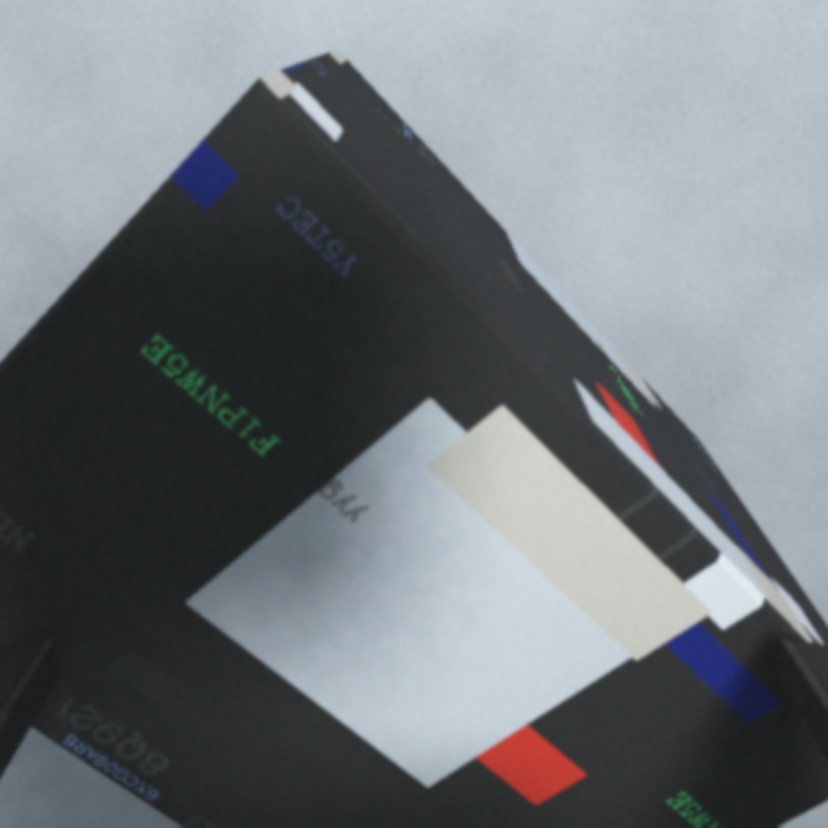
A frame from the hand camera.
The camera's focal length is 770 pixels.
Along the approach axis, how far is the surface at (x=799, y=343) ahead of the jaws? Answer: 7.8 centimeters.
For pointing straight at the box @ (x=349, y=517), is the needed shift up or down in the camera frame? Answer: Up.
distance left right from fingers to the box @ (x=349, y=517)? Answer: 0.7 centimeters left.
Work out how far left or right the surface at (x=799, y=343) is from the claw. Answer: 7.7 centimeters right.
